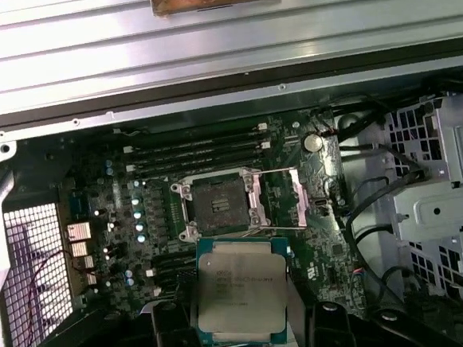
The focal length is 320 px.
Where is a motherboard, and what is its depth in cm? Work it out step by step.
Pixel: (146, 192)
Edges: (68, 236), (346, 209)
Span in the image = √((346 - 68)² + (236 - 209)²) = 279 px
Actual span ≈ 30.0 cm
Distance from the camera = focal length × actual span / span in the image = 320 × 30.0 / 279 = 34.4 cm
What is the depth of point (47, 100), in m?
0.38
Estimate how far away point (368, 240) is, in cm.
36.8
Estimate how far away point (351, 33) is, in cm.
38.0
